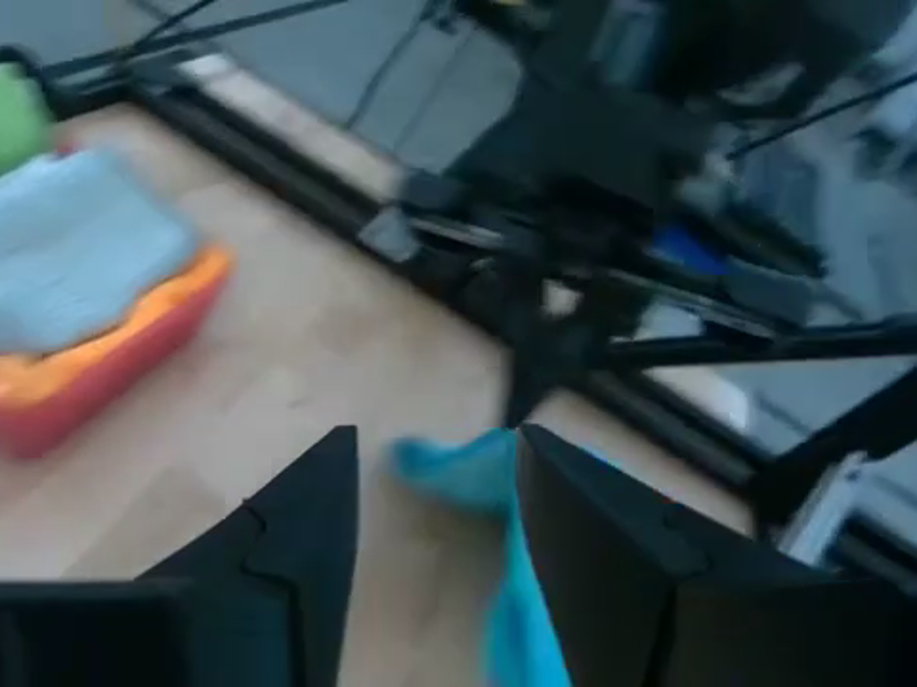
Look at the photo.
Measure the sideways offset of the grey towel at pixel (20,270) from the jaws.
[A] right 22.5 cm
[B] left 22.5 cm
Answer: [B]
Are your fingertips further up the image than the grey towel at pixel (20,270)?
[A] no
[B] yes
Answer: [A]
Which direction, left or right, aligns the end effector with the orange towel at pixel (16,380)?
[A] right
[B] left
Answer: [B]
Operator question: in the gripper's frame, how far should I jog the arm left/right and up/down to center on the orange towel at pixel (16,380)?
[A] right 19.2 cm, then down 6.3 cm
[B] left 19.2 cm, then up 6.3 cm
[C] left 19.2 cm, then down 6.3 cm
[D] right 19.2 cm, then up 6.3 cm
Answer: [C]
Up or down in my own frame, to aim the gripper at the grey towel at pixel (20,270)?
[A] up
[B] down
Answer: [B]
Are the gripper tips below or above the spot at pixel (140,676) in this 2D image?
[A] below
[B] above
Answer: [B]
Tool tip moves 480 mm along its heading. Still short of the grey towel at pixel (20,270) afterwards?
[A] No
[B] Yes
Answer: [A]
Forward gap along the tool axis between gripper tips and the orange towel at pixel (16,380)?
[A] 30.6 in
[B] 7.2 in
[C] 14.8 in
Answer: [B]
